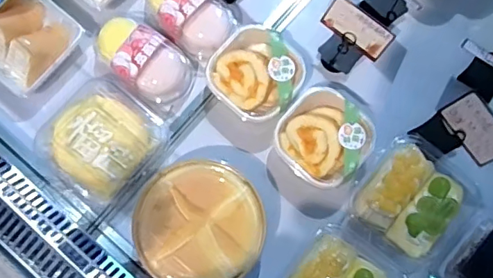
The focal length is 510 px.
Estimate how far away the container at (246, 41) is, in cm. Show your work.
Edge pixels: (289, 45), (229, 108)
Physical size ≈ 11.8 cm
Apparent size = sqrt((289 - 229)^2 + (108 - 45)^2) = 87 px
Depth = focal length * physical size / apparent size = 510 * 11.8 / 87 = 69.2 cm
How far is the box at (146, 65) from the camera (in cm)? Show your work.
Edge pixels: (103, 24), (187, 94)
Physical size ≈ 14.7 cm
Apparent size = sqrt((187 - 103)^2 + (94 - 24)^2) = 109 px
Depth = focal length * physical size / apparent size = 510 * 14.7 / 109 = 68.8 cm
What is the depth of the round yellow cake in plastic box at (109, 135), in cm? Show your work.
Edge pixels: (60, 180), (139, 101)
Physical size ≈ 14.8 cm
Apparent size = sqrt((139 - 60)^2 + (180 - 101)^2) = 112 px
Depth = focal length * physical size / apparent size = 510 * 14.8 / 112 = 67.4 cm
